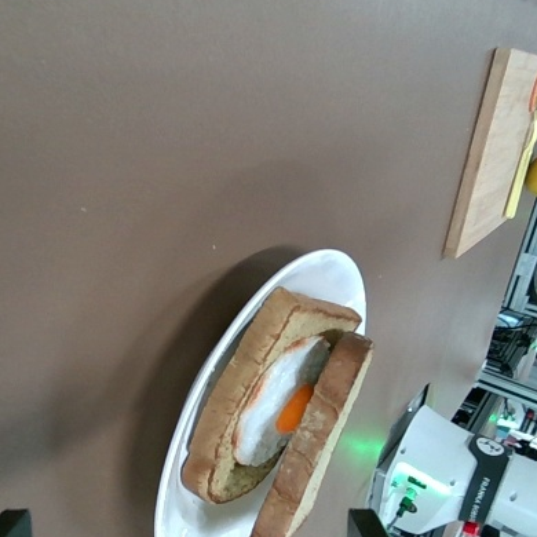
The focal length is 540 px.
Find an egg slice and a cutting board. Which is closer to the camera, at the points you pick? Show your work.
Egg slice: at (258, 437), depth ≈ 30.6 cm
Cutting board: at (503, 127), depth ≈ 64.0 cm
Compare the depths: 30.6 < 64.0
Closer: egg slice
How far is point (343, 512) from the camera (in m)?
0.683
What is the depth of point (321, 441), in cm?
28.4
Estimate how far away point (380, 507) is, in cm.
78.5
